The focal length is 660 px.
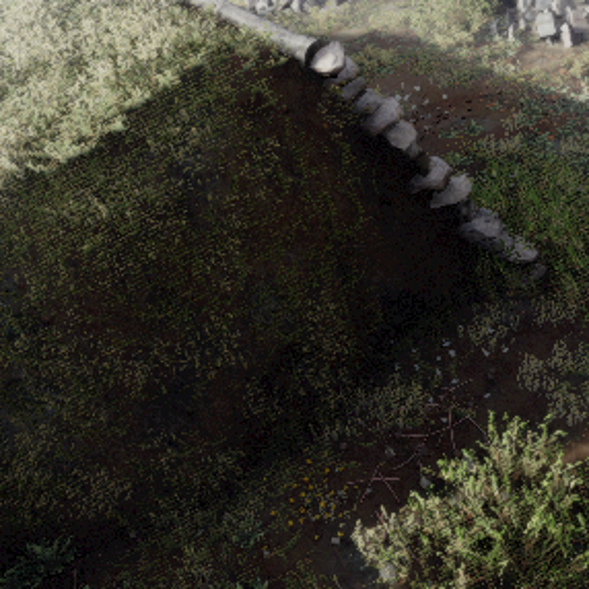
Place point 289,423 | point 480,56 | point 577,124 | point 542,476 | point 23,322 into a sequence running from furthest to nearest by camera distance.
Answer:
point 480,56
point 577,124
point 289,423
point 23,322
point 542,476

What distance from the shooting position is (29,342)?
550cm

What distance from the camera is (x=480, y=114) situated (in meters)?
9.23

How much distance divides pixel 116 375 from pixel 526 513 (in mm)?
3212

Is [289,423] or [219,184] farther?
[289,423]

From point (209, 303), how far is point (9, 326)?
5.16 ft

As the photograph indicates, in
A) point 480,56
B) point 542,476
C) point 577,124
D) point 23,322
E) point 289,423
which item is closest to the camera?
point 542,476

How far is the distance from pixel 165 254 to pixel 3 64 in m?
3.05

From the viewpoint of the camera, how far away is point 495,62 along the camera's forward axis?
9889 mm

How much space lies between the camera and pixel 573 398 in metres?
5.63

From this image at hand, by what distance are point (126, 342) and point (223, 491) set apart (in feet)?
4.77

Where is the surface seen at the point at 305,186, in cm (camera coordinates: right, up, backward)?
(10, 97, -572)

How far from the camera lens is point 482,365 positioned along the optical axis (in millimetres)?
6203

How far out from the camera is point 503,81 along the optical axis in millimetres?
9811

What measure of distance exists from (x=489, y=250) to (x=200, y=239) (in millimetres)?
2832

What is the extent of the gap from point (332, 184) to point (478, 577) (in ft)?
10.1

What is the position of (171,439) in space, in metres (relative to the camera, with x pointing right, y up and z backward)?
(-1.01, -1.13, -5.78)

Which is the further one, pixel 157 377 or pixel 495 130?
pixel 495 130

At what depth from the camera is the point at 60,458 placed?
5667mm

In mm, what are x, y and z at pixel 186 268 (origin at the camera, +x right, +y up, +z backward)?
(-910, 251, -5602)

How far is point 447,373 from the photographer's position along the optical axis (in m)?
6.20

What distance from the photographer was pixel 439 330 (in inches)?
254

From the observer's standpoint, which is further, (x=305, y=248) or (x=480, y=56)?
(x=480, y=56)
